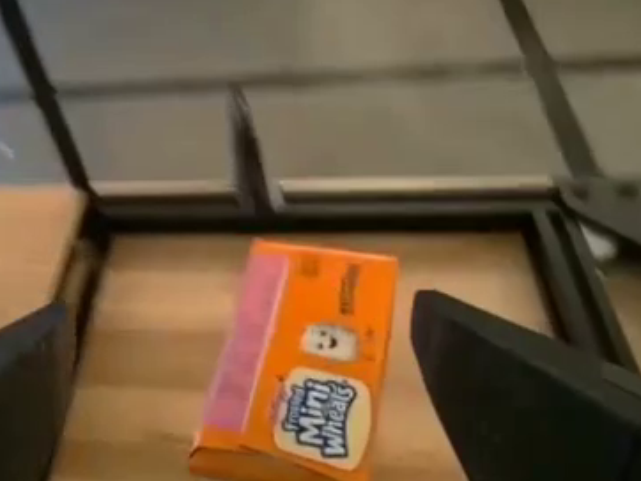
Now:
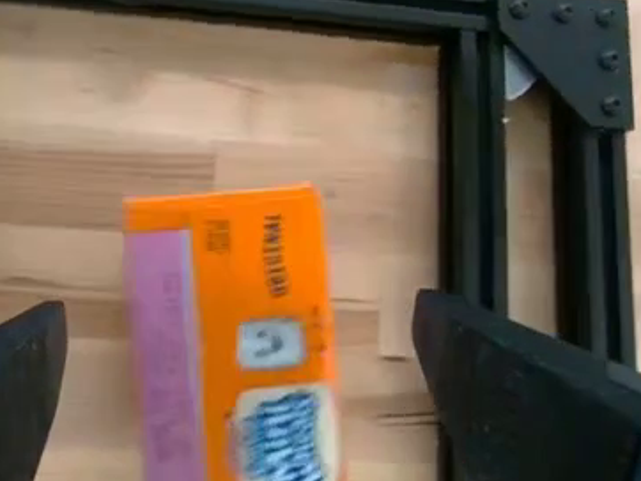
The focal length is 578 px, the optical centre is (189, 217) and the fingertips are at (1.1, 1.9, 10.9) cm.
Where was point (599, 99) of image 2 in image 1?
out of view
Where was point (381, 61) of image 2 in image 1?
[471, 249]
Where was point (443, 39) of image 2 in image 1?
[522, 226]
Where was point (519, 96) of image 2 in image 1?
[611, 259]
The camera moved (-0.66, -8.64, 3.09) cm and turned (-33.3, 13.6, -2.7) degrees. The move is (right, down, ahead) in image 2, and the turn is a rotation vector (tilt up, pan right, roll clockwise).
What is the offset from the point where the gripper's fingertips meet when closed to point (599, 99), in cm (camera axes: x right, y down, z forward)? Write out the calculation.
Match in image 1: out of view, so can't triangulate
Depth ≈ 24.4 cm
Right of the camera ≈ 17.5 cm
Down from the camera ≈ -5.0 cm
Offset = (right, down, depth) - fingertips = (17.5, -5.0, 24.4) - (1.1, 1.9, 10.9) = (16.4, -6.9, 13.5) cm
Is that point where the fingertips would close? no
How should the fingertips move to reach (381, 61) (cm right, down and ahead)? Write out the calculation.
Match in image 1: (471, 249)
Lens distortion: small
With the camera's turn undone = (471, 249) rotated by (33.3, -13.6, 2.7) degrees = (346, -94)
Parallax in y = -94 - 61 = -155 px
Pixels from centre = -94 - 217 = -311 px
Depth = (focal length × move down - pixels from centre × move ahead) / parallax = (578 × (-8.64) - (-311) × 3.09) / (-155) = (-4993.92 - (-960.99)) / (-155) = -4032.93 / (-155) = 26.0 cm
Right of the camera = (x - centre x) × depth / focal length = (381 - 189) × 26.0 / 578 = 8.6 cm
Down from the camera = (y - centre y) × depth / focal length = (61 - 217) × 26.0 / 578 = -7.0 cm
Offset = (right, down, depth) - fingertips = (8.6, -7.0, 26.0) - (1.1, 1.9, 10.9) = (7.5, -8.9, 15.1) cm
Is that point where the fingertips would close? no
